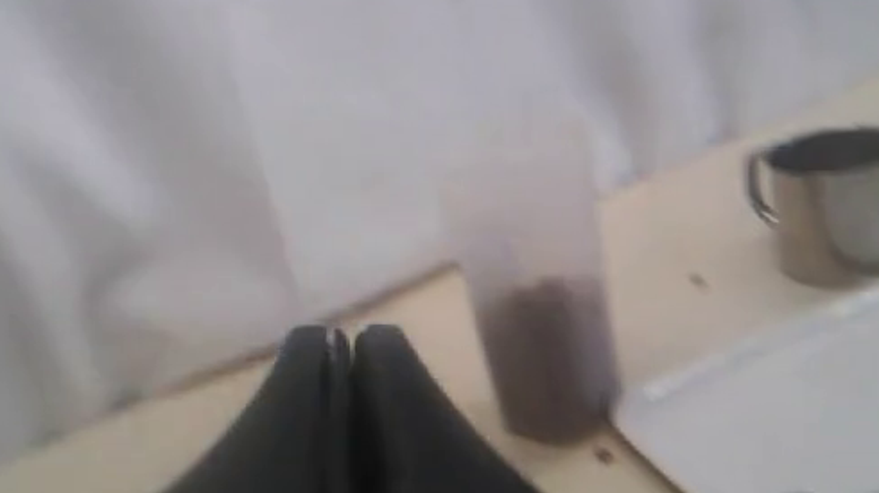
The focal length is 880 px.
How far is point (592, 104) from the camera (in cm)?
75.5
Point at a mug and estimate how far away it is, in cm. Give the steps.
Position in the image: (840, 208)
Endpoints: (830, 129), (830, 285)
Apparent span = 285 − 129 = 156 px
True span ≈ 9.9 cm
Depth = focal length × true span ÷ apparent span = 880 × 9.9 ÷ 156 = 55.8 cm
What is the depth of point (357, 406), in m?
0.097
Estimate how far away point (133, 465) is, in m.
0.587
